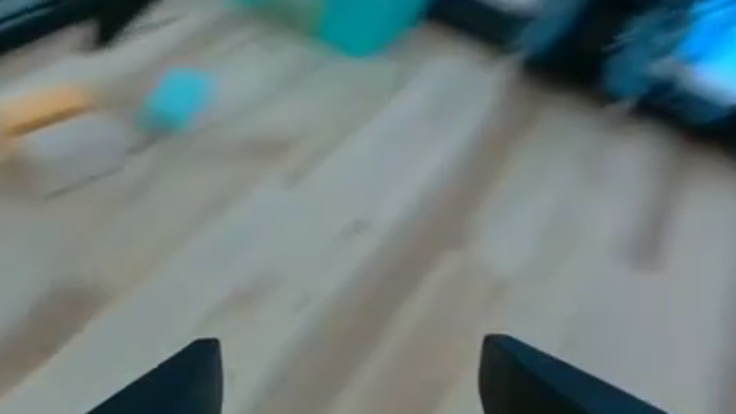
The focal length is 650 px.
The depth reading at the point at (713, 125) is 0.63 m.
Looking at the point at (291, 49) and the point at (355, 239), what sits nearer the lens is the point at (355, 239).
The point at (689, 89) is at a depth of 0.67 m.
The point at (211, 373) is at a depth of 0.09 m.
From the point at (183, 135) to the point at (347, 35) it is 0.20 m.
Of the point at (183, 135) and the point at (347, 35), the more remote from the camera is the point at (347, 35).
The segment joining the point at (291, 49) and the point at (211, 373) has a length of 0.53 m.
